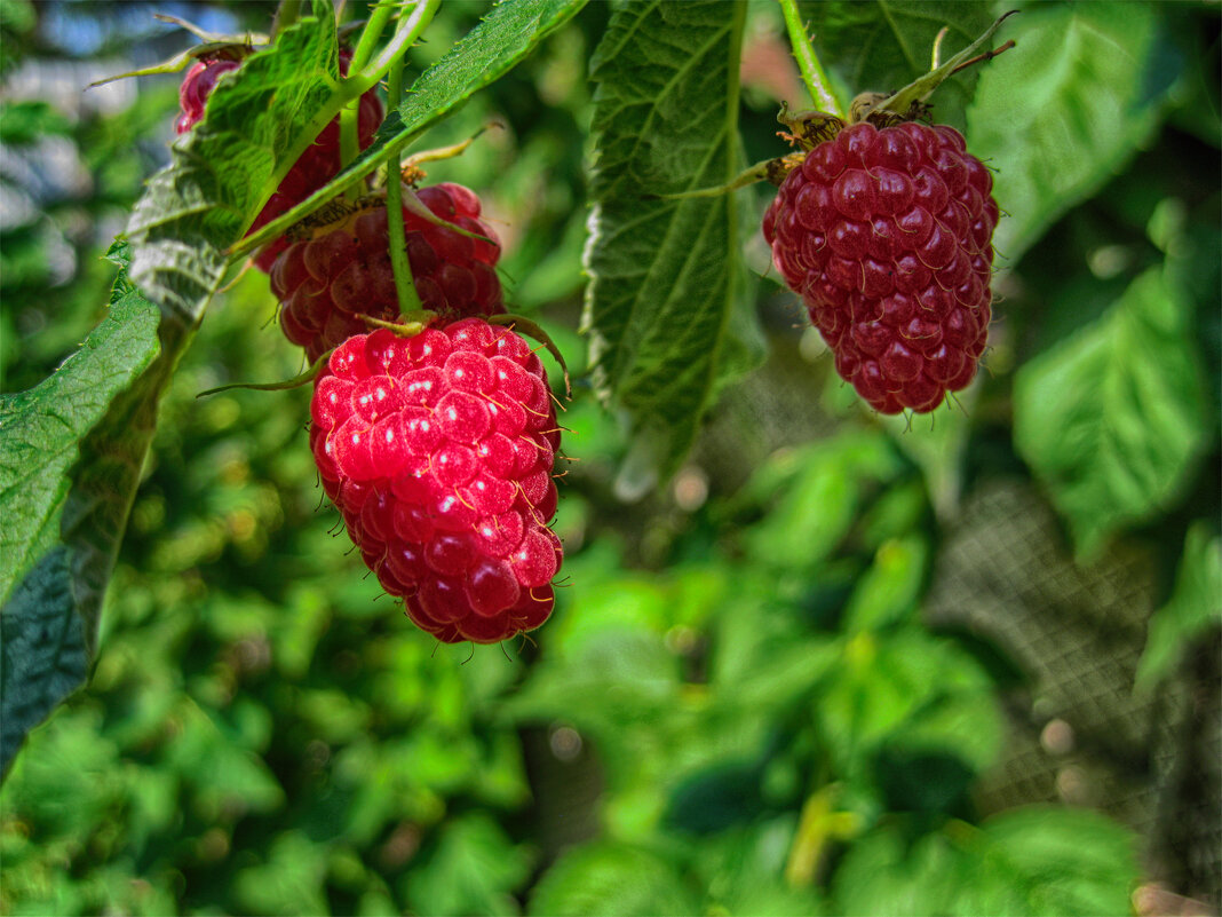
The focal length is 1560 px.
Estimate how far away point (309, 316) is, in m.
0.13
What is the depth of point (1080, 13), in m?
0.19
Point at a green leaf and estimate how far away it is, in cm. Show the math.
Location: (1115, 412)
Edges: (1078, 552), (1161, 270)
Apparent size = √((1161 − 1078)² + (552 − 270)²) = 294 px
Physical size ≈ 4.3 cm
Depth = focal length × physical size / apparent size = 1560 × 4.3 / 294 = 22.8 cm
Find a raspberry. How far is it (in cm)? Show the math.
Location: (445, 472)
Edges: (396, 336), (499, 639)
Apparent size = √((499 − 396)² + (639 − 336)²) = 320 px
Physical size ≈ 2.6 cm
Depth = focal length × physical size / apparent size = 1560 × 2.6 / 320 = 12.7 cm
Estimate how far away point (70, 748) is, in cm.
31.0
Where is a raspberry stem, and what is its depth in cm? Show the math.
Location: (396, 210)
Edges: (396, 57), (403, 311)
Apparent size = √((403 − 396)² + (311 − 57)²) = 254 px
Physical size ≈ 2.0 cm
Depth = focal length × physical size / apparent size = 1560 × 2.0 / 254 = 12.3 cm
